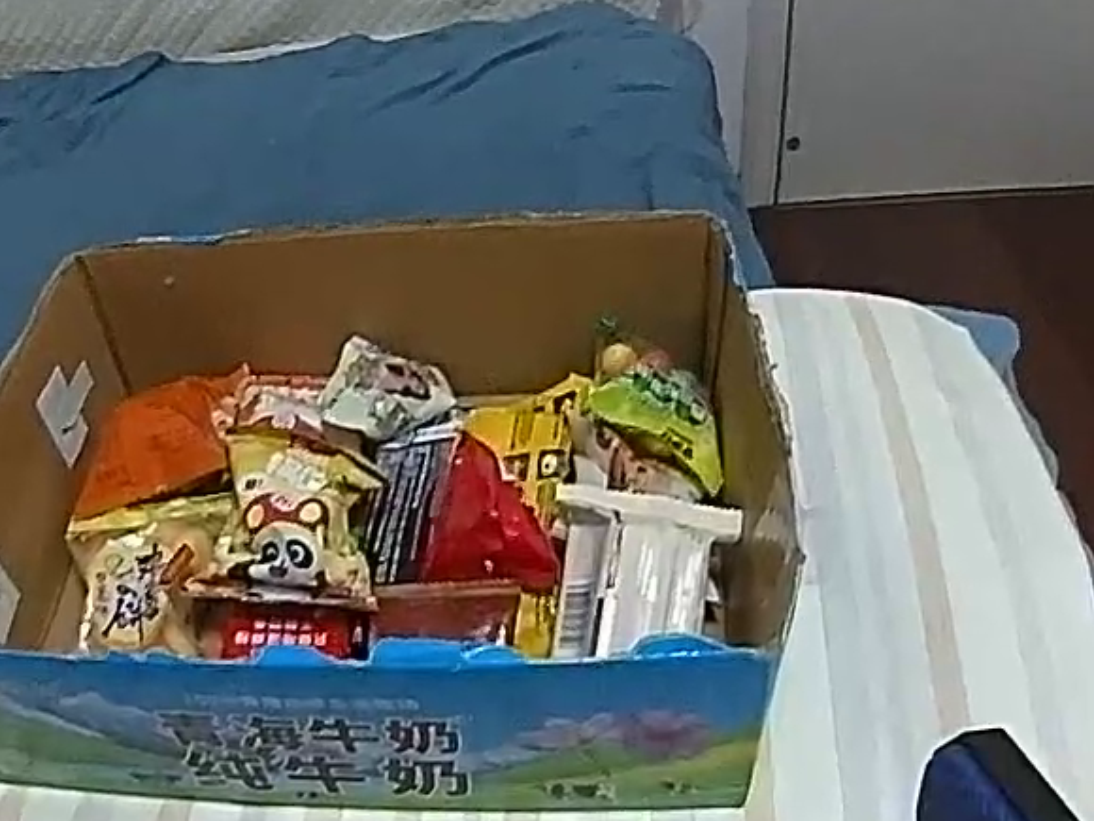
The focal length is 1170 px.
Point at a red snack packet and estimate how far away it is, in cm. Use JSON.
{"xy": [481, 538], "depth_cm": 47.2}
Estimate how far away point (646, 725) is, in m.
0.39
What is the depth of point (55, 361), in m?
0.56
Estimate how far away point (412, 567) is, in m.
0.50
